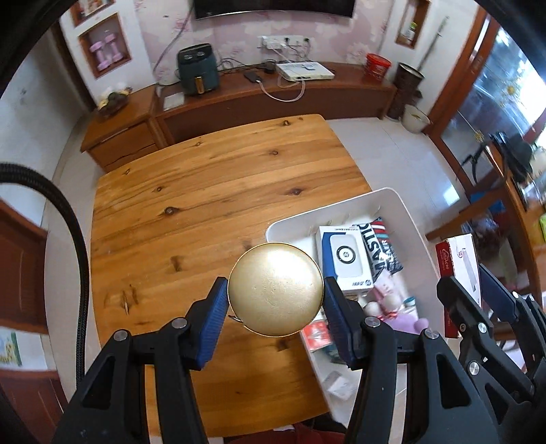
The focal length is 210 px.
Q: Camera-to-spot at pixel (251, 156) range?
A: 44.3 cm.
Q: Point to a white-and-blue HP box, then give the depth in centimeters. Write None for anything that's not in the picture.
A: (345, 259), 30.8 cm
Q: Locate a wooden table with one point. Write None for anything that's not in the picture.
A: (211, 191)
